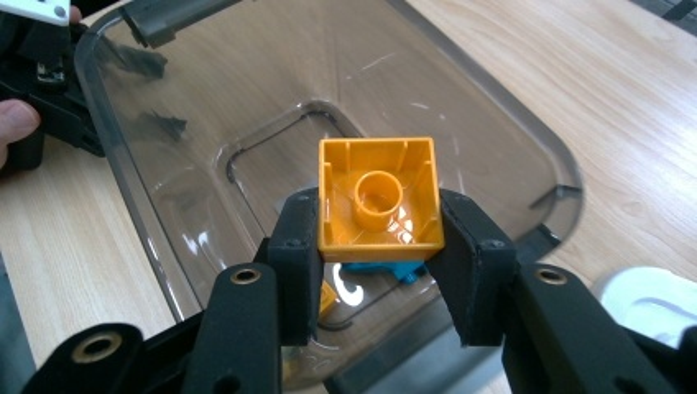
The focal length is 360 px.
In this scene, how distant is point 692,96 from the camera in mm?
300

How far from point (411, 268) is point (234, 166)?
16.9 centimetres

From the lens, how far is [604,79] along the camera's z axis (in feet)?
1.029

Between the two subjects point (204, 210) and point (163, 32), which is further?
point (204, 210)

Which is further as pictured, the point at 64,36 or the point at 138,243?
the point at 138,243

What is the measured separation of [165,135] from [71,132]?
61 mm

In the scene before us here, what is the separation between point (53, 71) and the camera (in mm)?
254

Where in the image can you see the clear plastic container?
[148,123]

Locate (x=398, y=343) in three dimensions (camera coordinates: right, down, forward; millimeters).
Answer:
(17, 50, 120)

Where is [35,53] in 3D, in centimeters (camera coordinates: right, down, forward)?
(-20.7, -9.5, 23.5)

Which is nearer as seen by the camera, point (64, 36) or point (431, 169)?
point (431, 169)

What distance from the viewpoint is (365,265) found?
25.6cm

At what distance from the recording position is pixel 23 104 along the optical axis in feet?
0.775

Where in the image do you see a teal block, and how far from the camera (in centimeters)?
[406, 271], 23.8 centimeters

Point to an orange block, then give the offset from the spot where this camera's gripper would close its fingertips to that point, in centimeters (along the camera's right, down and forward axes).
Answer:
(378,194), offset (0.0, -0.7, -0.6)

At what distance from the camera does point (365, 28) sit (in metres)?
0.220

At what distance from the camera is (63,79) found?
0.836ft

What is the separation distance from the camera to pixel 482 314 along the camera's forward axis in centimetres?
7.4

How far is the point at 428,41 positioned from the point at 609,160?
0.668 ft

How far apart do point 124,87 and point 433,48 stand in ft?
0.584
